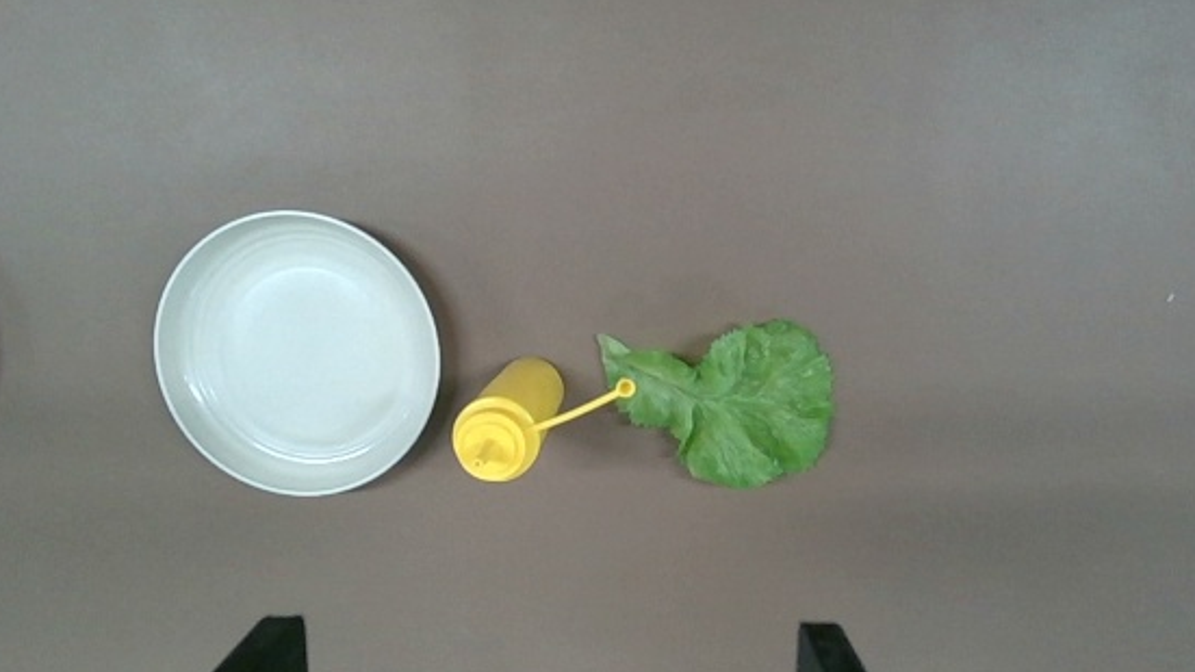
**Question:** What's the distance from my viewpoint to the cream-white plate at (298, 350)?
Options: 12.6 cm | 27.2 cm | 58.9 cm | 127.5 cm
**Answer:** 58.9 cm

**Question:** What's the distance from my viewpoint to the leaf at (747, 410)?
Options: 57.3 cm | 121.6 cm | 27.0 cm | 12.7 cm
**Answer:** 57.3 cm

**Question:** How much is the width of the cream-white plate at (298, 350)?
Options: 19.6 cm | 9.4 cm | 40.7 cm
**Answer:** 19.6 cm

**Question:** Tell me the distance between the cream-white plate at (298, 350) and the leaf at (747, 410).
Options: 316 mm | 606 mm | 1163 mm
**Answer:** 316 mm

